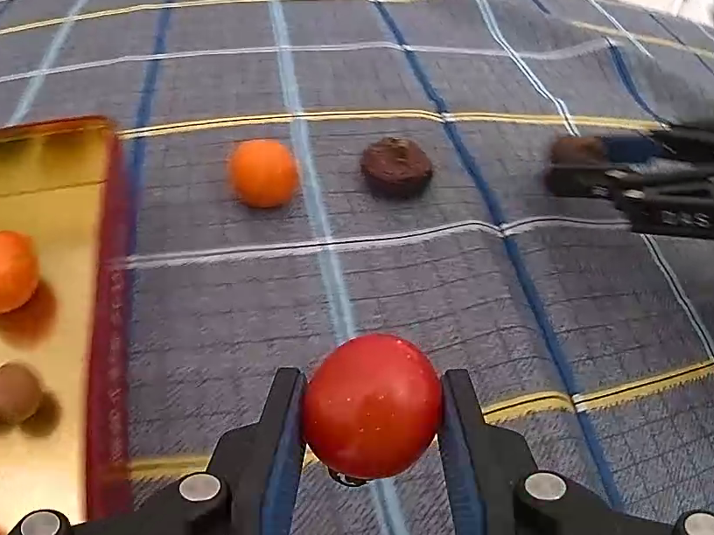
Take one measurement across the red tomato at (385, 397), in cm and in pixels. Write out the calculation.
True span ≈ 3.0 cm
Opposite edges: (314, 455), (431, 361)
Span in the image = sqrt((431 - 314)^2 + (455 - 361)^2) = 150 px
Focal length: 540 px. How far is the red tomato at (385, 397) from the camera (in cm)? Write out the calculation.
Depth = focal length * true span / span in the image = 540 * 3.0 / 150 = 10.8 cm
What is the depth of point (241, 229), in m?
0.280
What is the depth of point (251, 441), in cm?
8.7
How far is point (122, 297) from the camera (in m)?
0.226
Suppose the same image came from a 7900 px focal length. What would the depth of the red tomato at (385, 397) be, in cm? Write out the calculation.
Depth = focal length * true span / span in the image = 7900 * 3.0 / 150 = 158.0 cm
